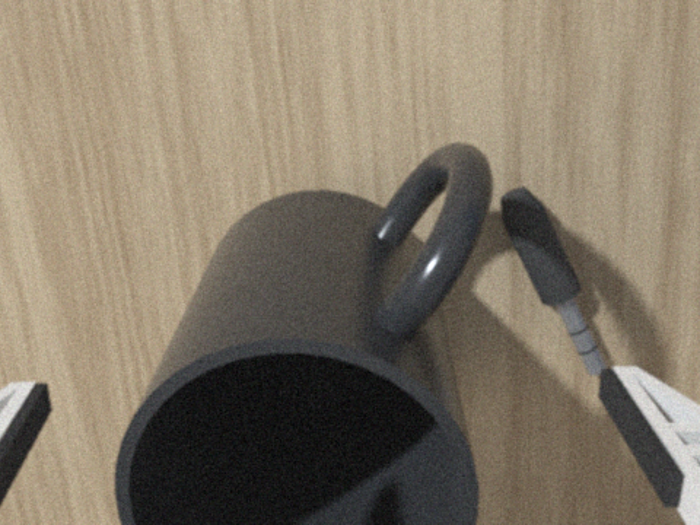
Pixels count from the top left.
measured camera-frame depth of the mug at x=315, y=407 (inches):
10.5
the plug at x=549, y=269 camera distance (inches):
9.5
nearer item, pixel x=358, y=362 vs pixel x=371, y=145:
pixel x=358, y=362
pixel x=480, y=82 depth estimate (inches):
9.3
